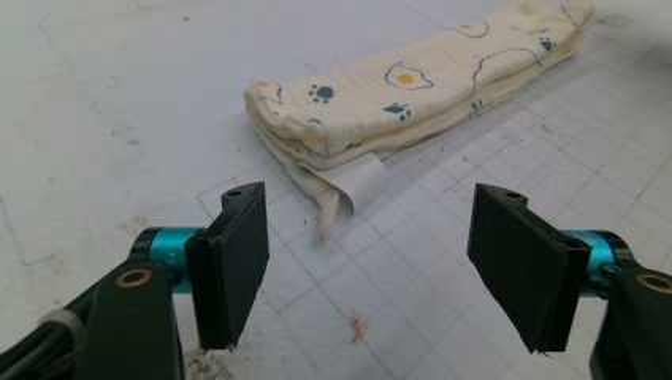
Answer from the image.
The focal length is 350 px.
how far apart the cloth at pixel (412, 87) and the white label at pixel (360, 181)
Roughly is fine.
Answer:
~0.08 m
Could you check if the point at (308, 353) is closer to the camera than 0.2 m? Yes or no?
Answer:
yes
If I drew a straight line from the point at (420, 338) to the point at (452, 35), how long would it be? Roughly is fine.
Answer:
Around 0.22 m, point to point.
